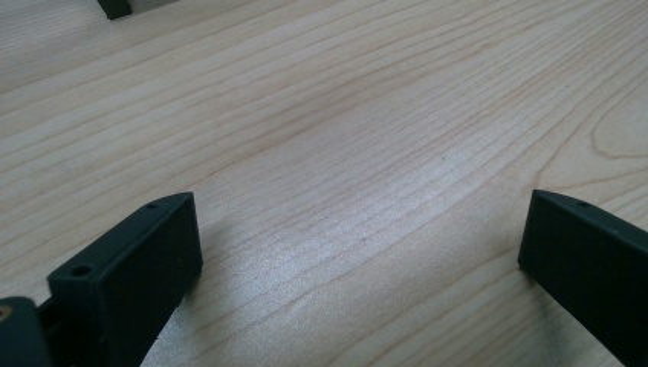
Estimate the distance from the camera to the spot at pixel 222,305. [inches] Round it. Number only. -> 5
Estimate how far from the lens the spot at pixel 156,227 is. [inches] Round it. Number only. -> 3
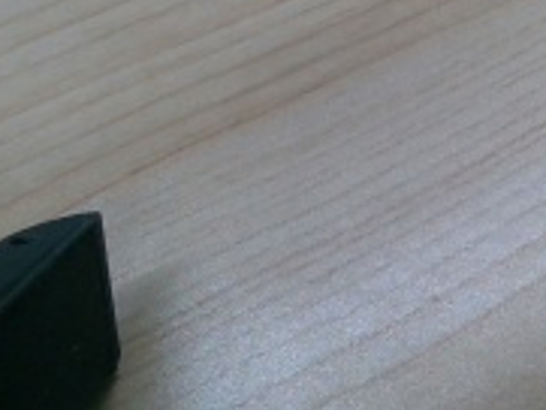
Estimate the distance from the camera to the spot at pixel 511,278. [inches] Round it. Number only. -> 5
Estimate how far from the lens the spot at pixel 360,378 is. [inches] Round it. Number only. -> 5
